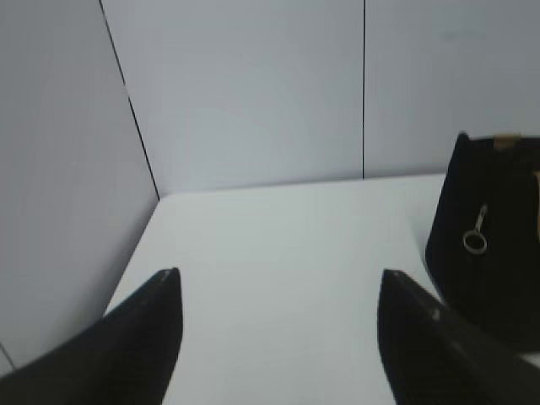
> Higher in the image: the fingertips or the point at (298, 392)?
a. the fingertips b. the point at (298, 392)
a.
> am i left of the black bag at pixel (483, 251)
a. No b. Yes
b.
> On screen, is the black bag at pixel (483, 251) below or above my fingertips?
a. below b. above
b.
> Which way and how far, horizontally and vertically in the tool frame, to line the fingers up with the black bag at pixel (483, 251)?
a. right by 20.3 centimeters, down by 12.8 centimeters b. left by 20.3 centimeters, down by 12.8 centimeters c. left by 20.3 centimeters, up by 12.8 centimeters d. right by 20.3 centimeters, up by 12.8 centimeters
a.
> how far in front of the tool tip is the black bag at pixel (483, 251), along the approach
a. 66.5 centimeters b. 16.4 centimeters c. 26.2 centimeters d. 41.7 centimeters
c.
